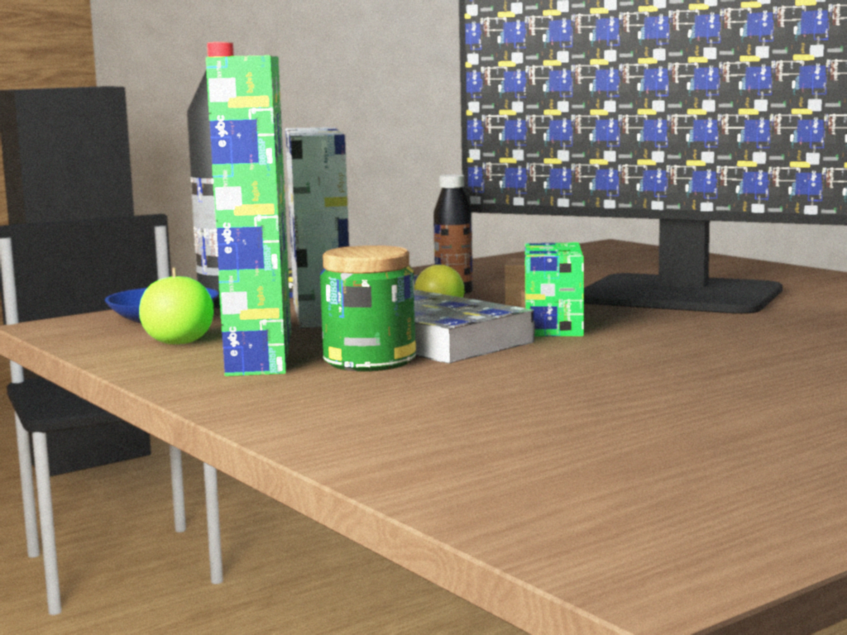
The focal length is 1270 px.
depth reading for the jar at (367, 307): 1.2 meters
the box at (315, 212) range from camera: 1.4 meters
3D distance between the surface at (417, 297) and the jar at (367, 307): 0.2 meters
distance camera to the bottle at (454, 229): 1.6 meters
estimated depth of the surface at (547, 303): 1.3 meters
